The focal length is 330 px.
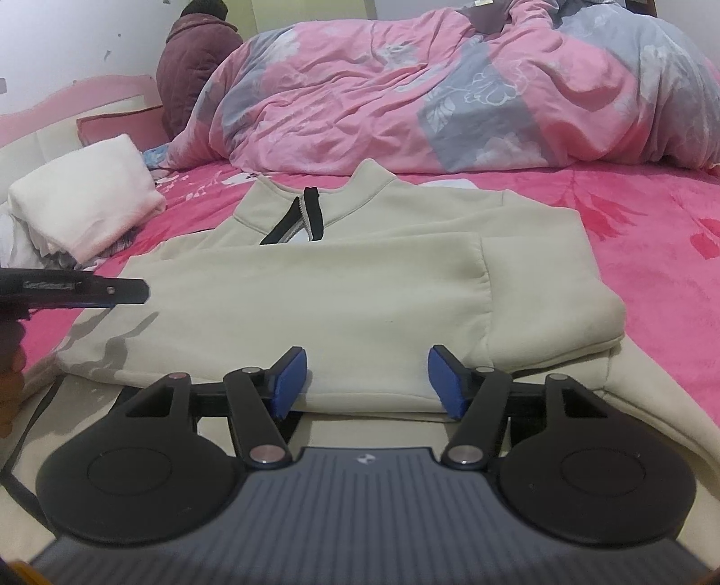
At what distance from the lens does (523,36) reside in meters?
0.37

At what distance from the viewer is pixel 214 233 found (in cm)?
35.6

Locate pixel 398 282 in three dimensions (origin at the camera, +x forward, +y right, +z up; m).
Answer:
(0.212, 0.020, -0.002)

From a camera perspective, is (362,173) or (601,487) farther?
(362,173)

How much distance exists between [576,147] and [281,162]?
0.49 meters

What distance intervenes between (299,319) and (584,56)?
0.51 meters

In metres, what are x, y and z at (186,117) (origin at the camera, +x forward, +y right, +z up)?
(1.026, -0.675, 0.611)

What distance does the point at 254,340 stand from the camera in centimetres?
17.4

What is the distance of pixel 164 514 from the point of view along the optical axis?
0.04 metres

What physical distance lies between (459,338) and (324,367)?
0.07 m

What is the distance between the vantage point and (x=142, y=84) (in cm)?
116.8

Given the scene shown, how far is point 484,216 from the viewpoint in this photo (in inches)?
10.00

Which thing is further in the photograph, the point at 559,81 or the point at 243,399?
the point at 559,81

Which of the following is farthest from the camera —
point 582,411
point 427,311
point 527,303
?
point 427,311

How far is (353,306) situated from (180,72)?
4.171 ft

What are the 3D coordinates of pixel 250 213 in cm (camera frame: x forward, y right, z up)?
(35.8, -12.9, 7.4)

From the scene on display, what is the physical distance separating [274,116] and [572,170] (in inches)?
24.19

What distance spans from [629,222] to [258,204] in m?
0.40

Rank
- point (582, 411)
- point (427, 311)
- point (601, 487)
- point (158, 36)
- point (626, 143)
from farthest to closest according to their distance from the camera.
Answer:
point (158, 36) > point (626, 143) > point (427, 311) > point (582, 411) > point (601, 487)

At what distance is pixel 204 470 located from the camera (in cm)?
4.8

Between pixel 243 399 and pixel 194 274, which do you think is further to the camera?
pixel 194 274

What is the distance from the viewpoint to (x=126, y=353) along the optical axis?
0.17 meters

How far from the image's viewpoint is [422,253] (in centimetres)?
22.2
